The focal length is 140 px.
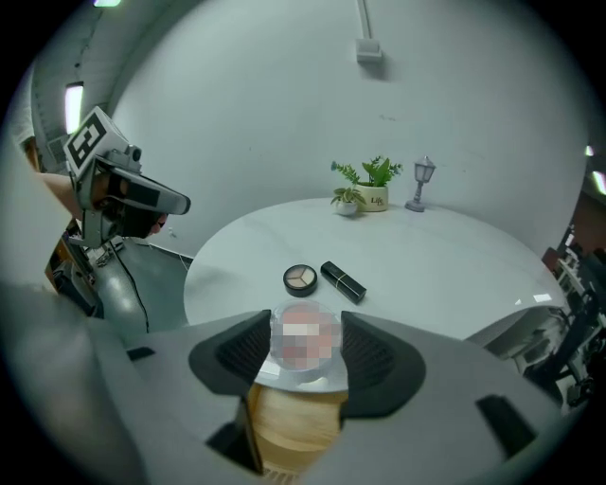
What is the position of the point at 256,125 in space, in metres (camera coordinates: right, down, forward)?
(-0.224, -0.531, 0.524)

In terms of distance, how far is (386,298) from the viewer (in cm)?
18.2

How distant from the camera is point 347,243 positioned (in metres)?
0.298

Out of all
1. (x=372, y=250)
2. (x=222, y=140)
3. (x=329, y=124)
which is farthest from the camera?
(x=222, y=140)

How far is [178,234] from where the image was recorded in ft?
3.906

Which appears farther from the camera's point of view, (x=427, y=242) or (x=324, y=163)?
(x=324, y=163)

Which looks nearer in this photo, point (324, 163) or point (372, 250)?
point (372, 250)

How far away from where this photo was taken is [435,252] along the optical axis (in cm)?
25.4

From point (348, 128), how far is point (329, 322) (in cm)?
62.8

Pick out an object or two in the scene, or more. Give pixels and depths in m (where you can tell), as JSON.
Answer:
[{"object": "round pink compact", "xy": [305, 333], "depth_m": 0.095}, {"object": "open wooden drawer", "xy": [289, 426]}, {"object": "eyeshadow pan", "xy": [300, 277], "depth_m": 0.206}, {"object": "white table", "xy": [454, 256]}, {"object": "black lipstick", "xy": [343, 280], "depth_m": 0.190}]

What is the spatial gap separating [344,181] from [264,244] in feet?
1.466

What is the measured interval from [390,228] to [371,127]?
0.407 meters

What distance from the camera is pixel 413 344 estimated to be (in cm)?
4.8

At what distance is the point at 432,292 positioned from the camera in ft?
0.582

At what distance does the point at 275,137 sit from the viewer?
1.768 feet

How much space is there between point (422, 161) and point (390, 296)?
1.552ft

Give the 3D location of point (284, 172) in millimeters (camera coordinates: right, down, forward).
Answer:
(-97, -320, 615)

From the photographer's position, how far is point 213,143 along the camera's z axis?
61.2 centimetres
